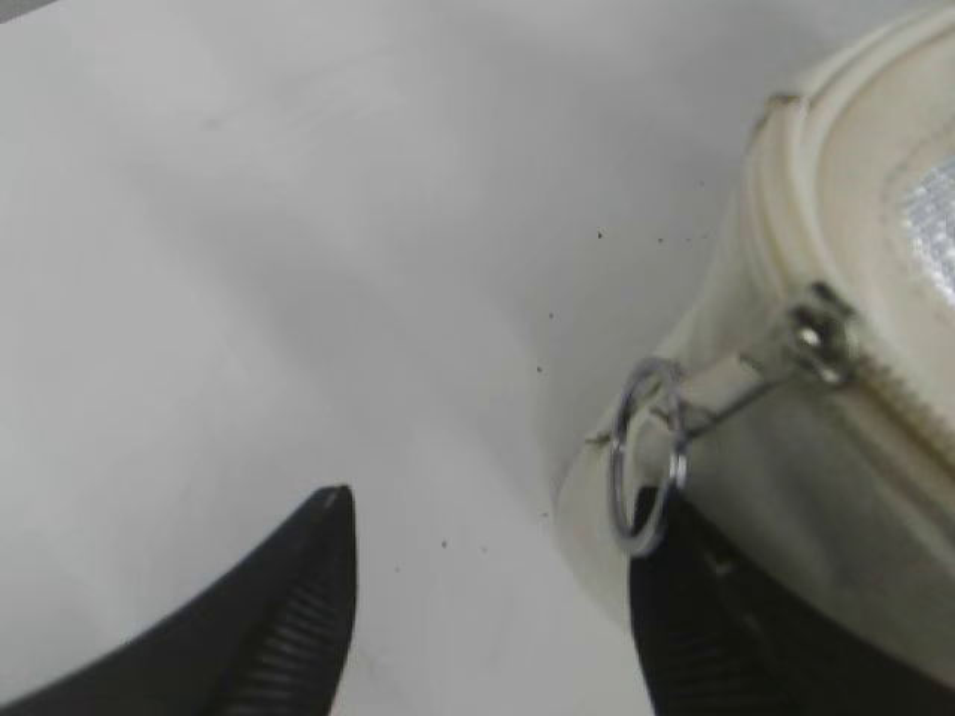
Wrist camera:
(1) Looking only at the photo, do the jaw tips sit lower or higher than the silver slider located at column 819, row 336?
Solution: lower
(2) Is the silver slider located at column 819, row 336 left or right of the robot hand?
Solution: right
